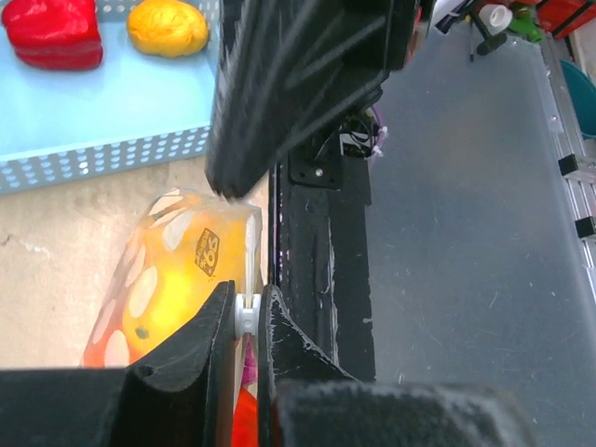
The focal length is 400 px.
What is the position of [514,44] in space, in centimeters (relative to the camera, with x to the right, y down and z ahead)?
(41.2, -34.2, 79.2)

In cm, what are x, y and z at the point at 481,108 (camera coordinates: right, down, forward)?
(30.2, -19.0, 68.1)

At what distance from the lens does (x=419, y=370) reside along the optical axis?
0.469 m

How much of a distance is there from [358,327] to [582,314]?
15.04 inches

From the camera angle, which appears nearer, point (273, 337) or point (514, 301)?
point (273, 337)

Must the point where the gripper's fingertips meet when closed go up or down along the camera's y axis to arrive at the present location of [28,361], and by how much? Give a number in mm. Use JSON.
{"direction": "down", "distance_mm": 93}

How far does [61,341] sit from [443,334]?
0.418 m

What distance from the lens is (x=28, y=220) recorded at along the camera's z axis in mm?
360

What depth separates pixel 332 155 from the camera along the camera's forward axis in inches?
20.42

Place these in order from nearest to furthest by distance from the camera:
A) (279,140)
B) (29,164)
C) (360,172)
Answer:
1. (279,140)
2. (29,164)
3. (360,172)

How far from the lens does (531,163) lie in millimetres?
685

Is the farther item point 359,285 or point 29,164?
point 359,285

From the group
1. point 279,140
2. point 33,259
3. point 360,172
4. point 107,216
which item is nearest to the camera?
point 279,140

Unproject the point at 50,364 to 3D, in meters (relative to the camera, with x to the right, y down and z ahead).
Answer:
(-0.214, 0.122, 0.331)

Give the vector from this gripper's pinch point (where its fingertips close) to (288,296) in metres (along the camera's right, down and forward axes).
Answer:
(0.006, 0.054, 0.291)

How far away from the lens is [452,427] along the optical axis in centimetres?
3.2

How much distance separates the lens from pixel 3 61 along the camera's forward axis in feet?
1.295

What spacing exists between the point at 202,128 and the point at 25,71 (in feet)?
0.680

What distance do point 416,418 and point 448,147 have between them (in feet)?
2.085

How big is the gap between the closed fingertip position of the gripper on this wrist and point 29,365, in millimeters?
292

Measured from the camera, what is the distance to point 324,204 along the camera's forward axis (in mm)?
494

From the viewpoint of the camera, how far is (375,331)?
46.3 cm

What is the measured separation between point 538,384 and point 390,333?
228 millimetres

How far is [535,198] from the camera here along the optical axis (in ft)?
2.158

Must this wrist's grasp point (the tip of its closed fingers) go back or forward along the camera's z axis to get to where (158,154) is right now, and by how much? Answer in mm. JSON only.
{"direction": "forward", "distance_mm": 255}

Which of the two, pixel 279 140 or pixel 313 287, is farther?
pixel 313 287

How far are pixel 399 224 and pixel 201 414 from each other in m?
0.498
